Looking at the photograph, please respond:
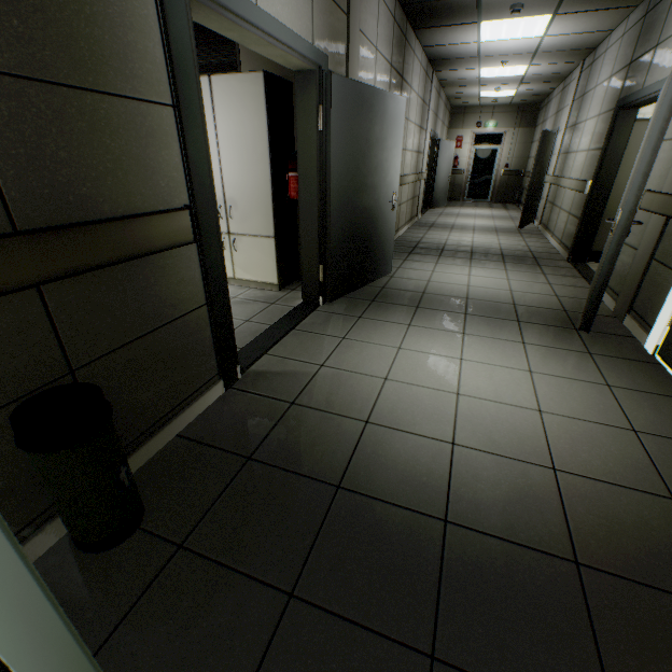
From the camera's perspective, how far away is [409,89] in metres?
6.10

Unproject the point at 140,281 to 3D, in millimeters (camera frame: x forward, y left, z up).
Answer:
(1599, 907, 250)

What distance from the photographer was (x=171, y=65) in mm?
1547

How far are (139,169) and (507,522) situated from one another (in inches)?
87.6

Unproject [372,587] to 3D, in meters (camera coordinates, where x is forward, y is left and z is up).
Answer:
(1.27, -0.13, -0.93)

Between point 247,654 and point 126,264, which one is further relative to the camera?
point 126,264

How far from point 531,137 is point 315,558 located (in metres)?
15.6

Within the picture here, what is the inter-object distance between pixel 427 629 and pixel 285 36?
3261mm

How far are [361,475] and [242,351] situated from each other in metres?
1.49

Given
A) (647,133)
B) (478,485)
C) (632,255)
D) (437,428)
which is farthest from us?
(632,255)

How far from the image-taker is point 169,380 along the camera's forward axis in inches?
73.7

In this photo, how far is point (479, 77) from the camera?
8526 mm

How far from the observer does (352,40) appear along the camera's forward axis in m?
3.34

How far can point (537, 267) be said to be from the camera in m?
5.27

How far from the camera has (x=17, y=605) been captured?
1.72 ft

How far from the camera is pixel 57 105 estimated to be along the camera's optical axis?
118cm

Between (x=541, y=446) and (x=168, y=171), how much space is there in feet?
7.90

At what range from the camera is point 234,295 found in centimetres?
401

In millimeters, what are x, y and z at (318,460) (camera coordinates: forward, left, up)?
(1807, 94, -656)

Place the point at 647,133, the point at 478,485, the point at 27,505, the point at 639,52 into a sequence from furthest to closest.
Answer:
the point at 639,52, the point at 647,133, the point at 478,485, the point at 27,505

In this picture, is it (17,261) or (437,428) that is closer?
(17,261)

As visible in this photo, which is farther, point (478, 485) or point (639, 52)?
point (639, 52)

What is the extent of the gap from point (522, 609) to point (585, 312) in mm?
2763
